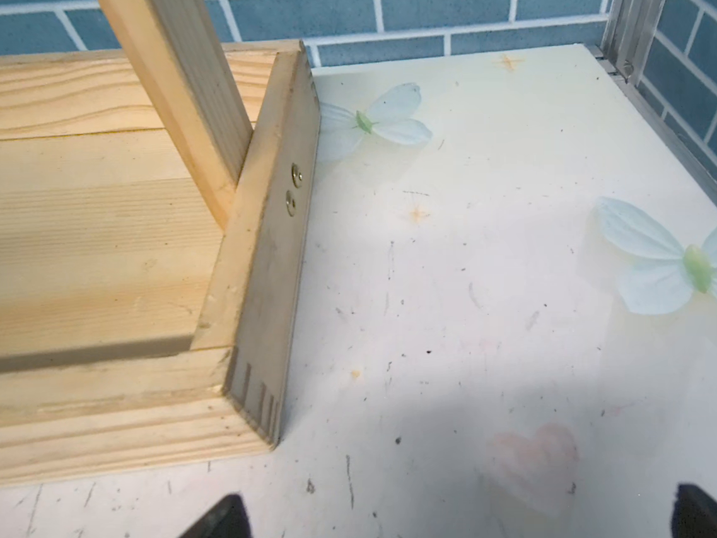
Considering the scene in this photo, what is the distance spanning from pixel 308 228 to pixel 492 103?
178mm

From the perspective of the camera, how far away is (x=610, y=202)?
241mm

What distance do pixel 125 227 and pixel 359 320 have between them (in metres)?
0.154

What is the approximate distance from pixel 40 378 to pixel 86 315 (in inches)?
3.34

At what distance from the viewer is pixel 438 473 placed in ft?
0.547

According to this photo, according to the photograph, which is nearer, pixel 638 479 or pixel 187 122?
pixel 638 479

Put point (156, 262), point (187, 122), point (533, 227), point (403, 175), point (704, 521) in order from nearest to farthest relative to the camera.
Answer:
point (704, 521) < point (187, 122) < point (533, 227) < point (156, 262) < point (403, 175)

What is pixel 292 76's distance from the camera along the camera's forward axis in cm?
26.9

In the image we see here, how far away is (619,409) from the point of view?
6.54 inches

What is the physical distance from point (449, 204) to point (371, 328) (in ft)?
0.312

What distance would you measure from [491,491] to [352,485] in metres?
0.054

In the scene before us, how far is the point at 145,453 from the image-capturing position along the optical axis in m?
0.180

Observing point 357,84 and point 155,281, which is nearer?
point 155,281

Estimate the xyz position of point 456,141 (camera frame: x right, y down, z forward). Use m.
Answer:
(0.073, -0.086, 0.299)

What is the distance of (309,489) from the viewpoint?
174 millimetres

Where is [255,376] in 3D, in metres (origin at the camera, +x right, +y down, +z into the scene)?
(-0.036, 0.038, 0.171)

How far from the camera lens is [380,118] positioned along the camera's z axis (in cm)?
32.8

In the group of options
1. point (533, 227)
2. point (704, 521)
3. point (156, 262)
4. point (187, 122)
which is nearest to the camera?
point (704, 521)

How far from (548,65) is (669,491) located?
12.73 inches

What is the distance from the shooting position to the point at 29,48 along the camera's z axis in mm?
420

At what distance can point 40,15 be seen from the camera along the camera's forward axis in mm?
401

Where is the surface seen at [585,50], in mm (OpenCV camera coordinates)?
(209, -188, 355)
